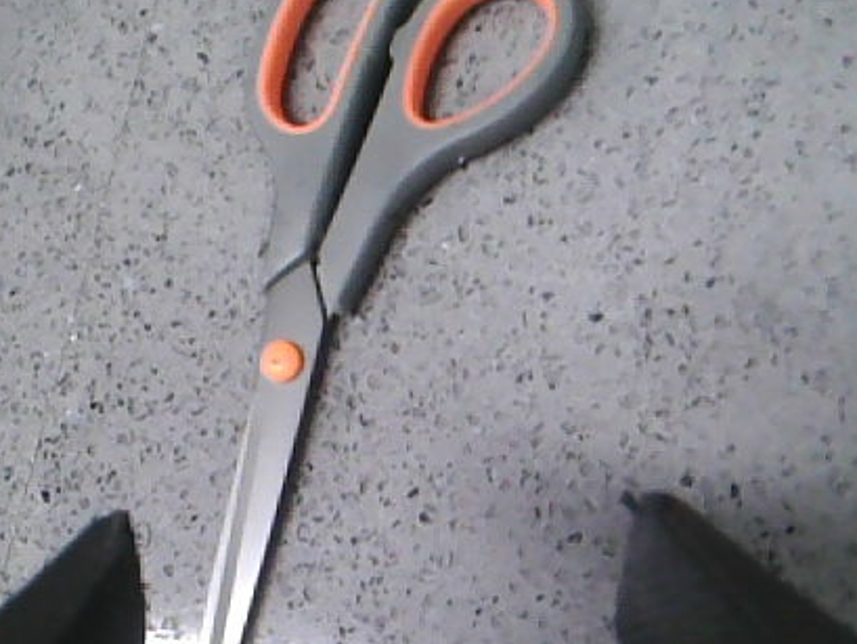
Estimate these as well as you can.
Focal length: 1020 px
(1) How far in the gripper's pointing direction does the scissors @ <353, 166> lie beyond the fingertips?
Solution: 0.144 metres
